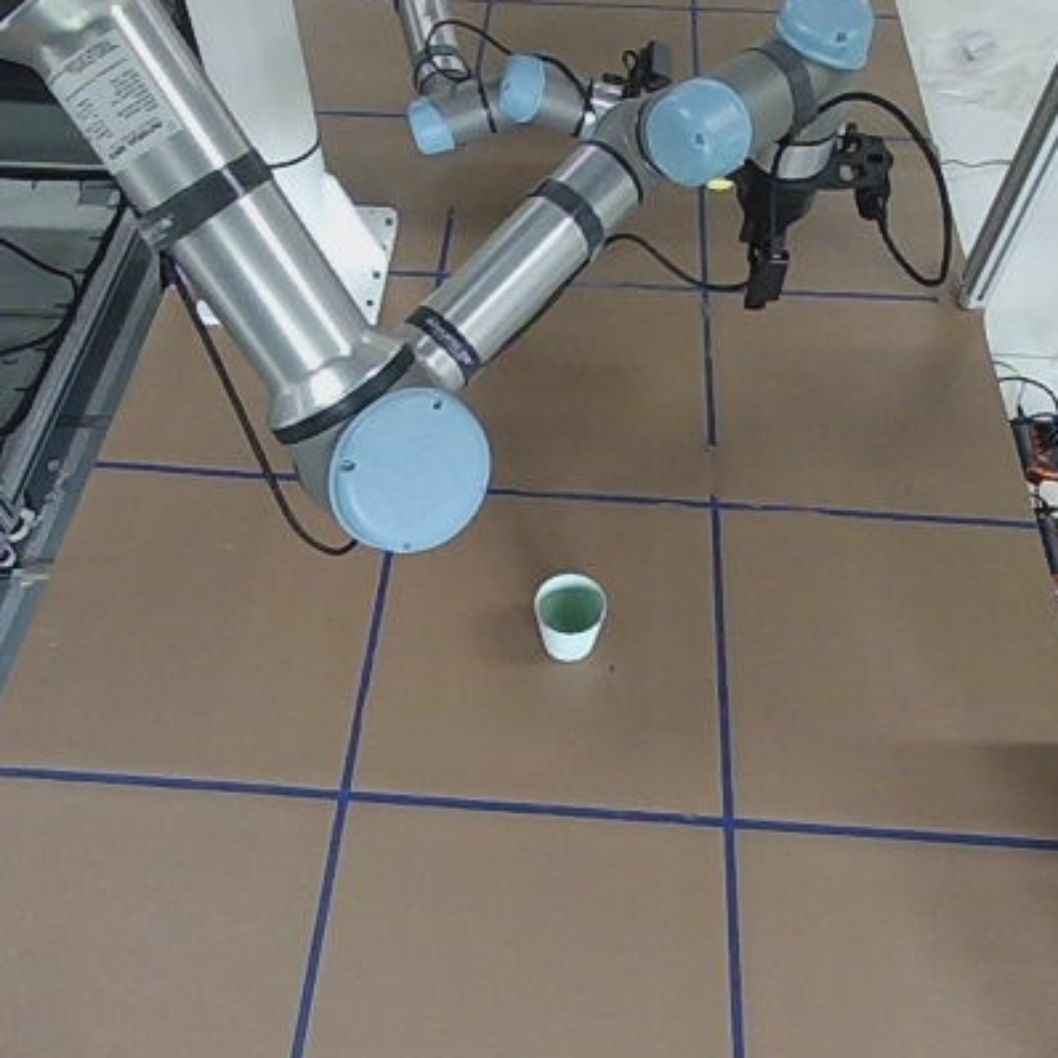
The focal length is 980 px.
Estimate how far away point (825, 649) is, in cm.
112.2
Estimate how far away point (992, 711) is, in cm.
108.1
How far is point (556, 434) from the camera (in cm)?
130.4
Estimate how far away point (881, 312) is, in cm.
144.5
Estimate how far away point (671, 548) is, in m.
1.20
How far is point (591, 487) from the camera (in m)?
1.26
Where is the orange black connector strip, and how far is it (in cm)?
(1040, 442), 137.7 cm
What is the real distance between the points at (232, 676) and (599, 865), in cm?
45.3
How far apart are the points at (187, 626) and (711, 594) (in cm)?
61.3
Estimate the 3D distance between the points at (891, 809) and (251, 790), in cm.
66.6
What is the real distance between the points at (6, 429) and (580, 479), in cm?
161.4
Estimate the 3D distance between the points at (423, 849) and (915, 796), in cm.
51.4
